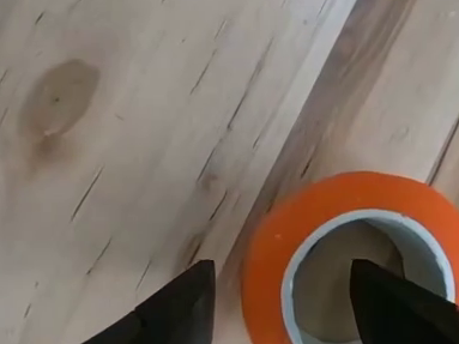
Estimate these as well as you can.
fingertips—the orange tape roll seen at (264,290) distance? 1.4 centimetres
